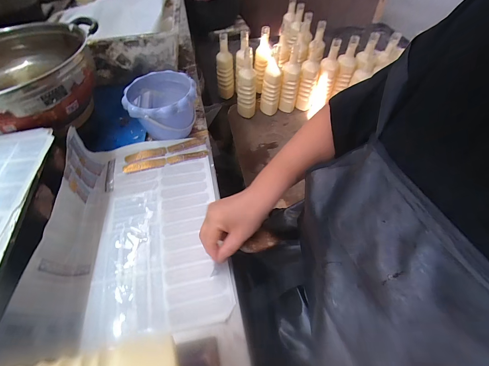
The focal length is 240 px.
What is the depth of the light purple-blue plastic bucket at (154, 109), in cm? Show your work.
Endpoints: (121, 102), (196, 102)
True size ≈ 16.8 cm
Size in pixels = 196 - 121 = 75 px
Distance from the camera = focal length · true size / size in pixels = 240 · 16.8 / 75 = 53.8 cm
